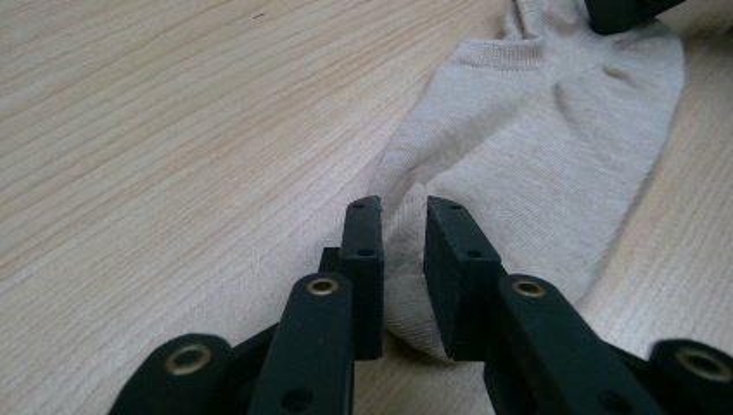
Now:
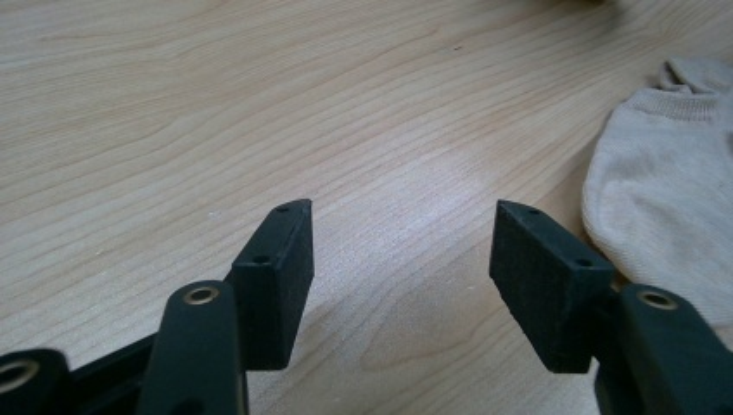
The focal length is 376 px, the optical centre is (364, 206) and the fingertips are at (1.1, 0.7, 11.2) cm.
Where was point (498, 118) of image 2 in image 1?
[288, 104]
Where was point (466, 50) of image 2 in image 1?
[270, 16]
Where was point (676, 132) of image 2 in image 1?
[504, 85]
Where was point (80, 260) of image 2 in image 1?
out of view
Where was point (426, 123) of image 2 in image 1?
[193, 125]
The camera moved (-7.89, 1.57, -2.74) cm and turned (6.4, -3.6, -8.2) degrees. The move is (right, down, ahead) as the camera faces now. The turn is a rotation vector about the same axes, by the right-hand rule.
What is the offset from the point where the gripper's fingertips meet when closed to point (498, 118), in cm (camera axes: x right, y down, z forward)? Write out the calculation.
In image 1: (288, 104)
Lens distortion: small
Corrected for the turn = (288, 104) rotated by (-6.4, 3.6, 8.2) degrees = (326, 141)
Disparity in x = 326 − 498 = -172 px
Pixels from centre = 326 − 364 = -38 px
Depth = (focal length × move right − pixels from centre × move ahead) / disparity = (376 × (-7.89) − (-38) × (-2.74)) / (-172) = (-2966.64 − 104.12) / (-172) = -3070.76 / (-172) = 17.9 cm
Right of the camera = (x − centre x) × depth / focal length = (498 − 364) × 17.9 / 376 = 6.4 cm
Down from the camera = (y − centre y) × depth / focal length = (118 − 206) × 17.9 / 376 = -4.2 cm
Offset = (right, down, depth) − fingertips = (6.4, -4.2, 17.9) − (1.1, 0.7, 11.2) = (5.3, -4.9, 6.7) cm
Between the fingers? no
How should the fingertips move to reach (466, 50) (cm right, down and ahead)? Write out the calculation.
In image 1: (270, 16)
Lens distortion: small
Corrected for the turn = (270, 16) rotated by (-6.4, 3.6, 8.2) degrees = (322, 59)
Disparity in x = 322 − 466 = -144 px
Pixels from centre = 322 − 364 = -42 px
Depth = (focal length × move right − pixels from centre × move ahead) / disparity = (376 × (-7.89) − (-42) × (-2.74)) / (-144) = (-2966.64 − 115.08) / (-144) = -3081.72 / (-144) = 21.4 cm
Right of the camera ≈ 5.9 cm
Down from the camera ≈ -9.0 cm
Offset = (right, down, depth) − fingertips = (5.9, -9.0, 21.4) − (1.1, 0.7, 11.2) = (4.8, -9.7, 10.2) cm
Between the fingers? no
